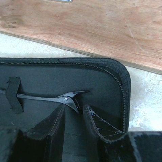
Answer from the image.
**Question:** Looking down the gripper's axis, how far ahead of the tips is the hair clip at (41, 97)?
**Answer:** 2.2 centimeters

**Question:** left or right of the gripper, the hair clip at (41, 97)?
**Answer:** left

